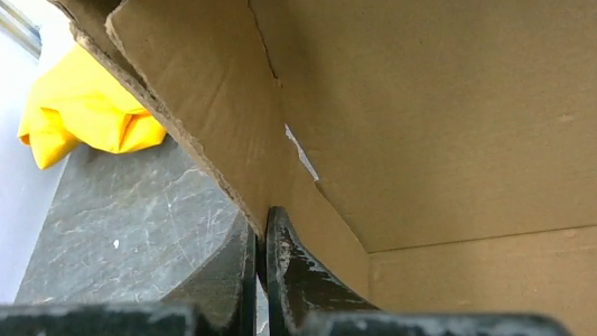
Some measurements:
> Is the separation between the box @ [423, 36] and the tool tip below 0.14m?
yes
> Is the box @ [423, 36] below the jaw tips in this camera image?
no
